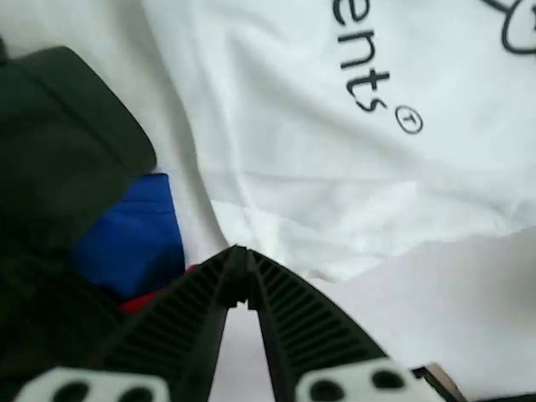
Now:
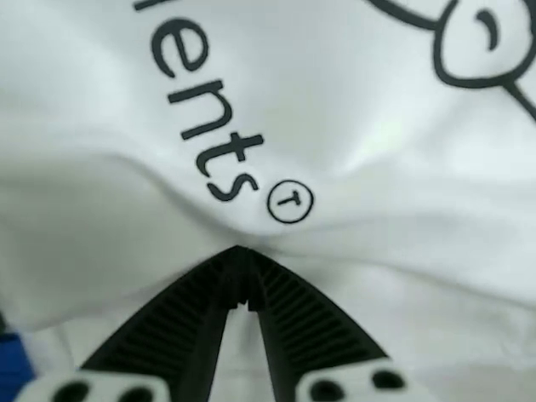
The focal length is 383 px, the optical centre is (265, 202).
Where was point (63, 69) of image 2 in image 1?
out of view
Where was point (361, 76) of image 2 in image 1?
out of view
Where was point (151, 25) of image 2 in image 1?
out of view
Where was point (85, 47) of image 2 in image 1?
out of view
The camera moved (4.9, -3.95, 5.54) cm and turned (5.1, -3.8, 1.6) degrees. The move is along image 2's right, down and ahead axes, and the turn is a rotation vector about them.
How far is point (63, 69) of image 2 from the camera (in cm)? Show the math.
Match in image 1: out of view, so can't triangulate
Depth by eye ~ 9.5 cm
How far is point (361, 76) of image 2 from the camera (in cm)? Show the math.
Match in image 1: out of view, so can't triangulate
Depth by eye ~ 9.9 cm
